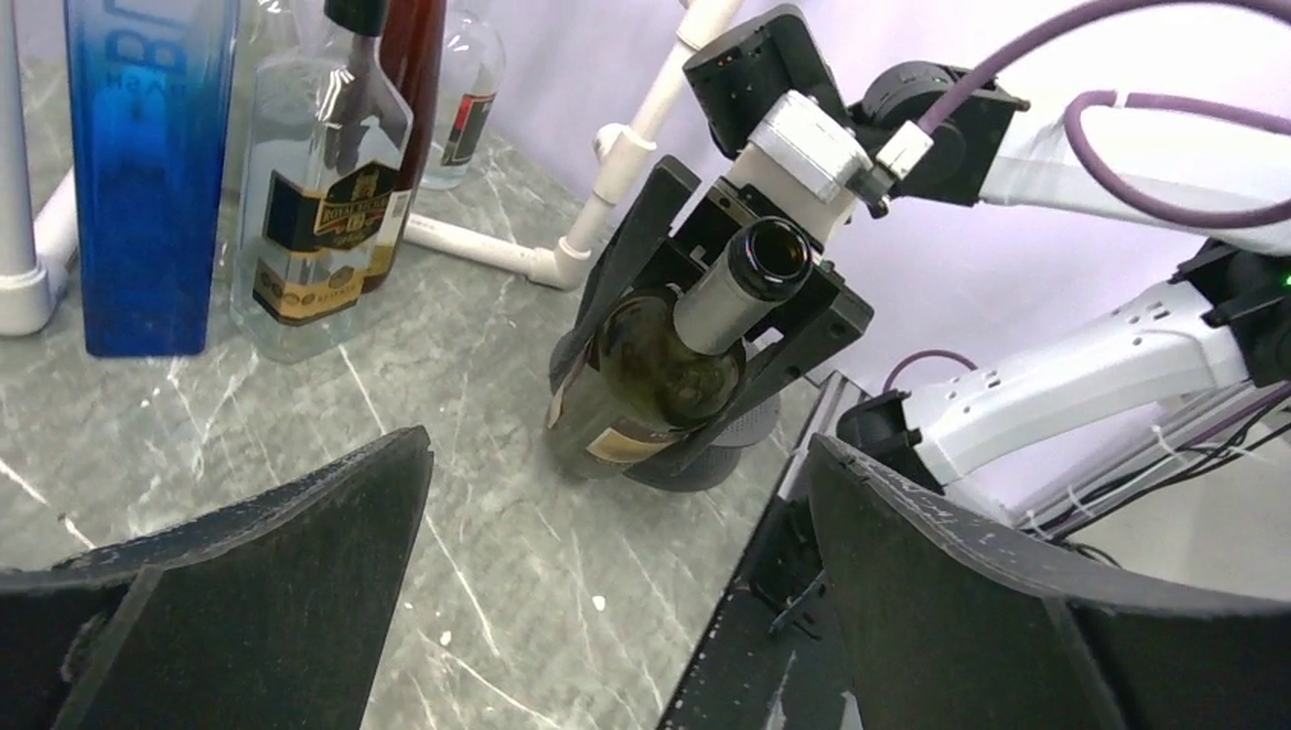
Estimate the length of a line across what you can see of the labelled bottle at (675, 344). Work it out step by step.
Real size: about 6.8 cm
Endpoints: (618, 304), (736, 386)
Size in pixels = sqrt((736 - 618)^2 + (386 - 304)^2) = 144 px
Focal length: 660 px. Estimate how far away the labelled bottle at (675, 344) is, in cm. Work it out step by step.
Distance = focal length * real size / size in pixels = 660 * 6.8 / 144 = 31.2 cm
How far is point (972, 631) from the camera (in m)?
0.075
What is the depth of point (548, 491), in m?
0.487
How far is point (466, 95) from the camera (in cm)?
60.9
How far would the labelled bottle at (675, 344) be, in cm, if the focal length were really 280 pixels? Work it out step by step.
Distance = focal length * real size / size in pixels = 280 * 6.8 / 144 = 13.2 cm
